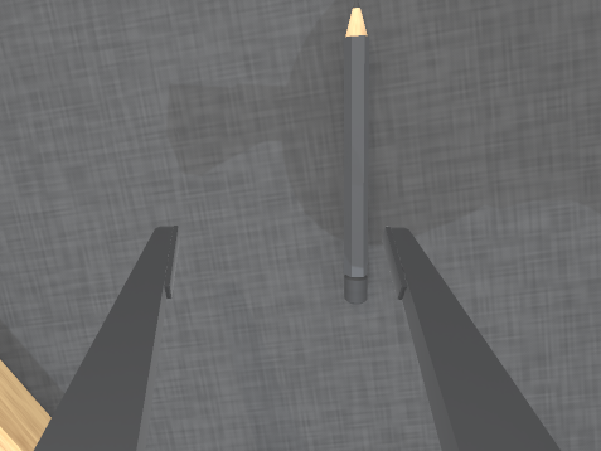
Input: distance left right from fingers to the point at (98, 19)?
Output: left by 5.8 centimetres
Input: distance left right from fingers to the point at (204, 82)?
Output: left by 2.4 centimetres
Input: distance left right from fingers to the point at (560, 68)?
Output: right by 8.6 centimetres
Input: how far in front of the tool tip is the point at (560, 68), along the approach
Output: around 3.7 centimetres
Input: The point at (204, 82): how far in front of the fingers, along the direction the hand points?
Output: around 4.1 centimetres
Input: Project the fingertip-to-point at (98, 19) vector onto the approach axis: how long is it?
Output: around 5.3 centimetres
